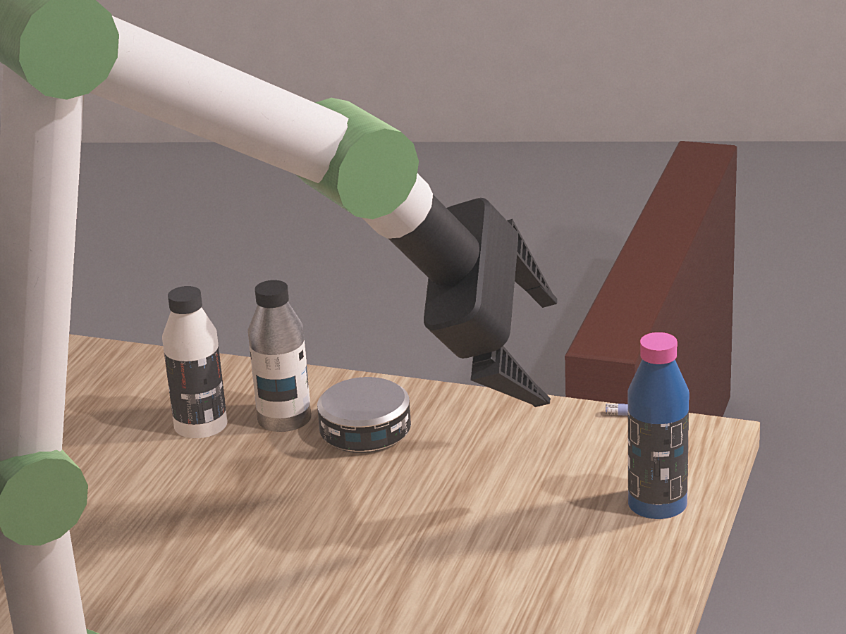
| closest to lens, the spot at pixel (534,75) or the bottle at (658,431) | the bottle at (658,431) |
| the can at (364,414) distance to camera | 1.77 m |
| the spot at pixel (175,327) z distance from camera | 1.77 m |
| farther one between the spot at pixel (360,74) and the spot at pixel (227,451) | the spot at pixel (360,74) |
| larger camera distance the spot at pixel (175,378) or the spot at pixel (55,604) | the spot at pixel (175,378) |
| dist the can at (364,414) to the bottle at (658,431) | 0.29 m |
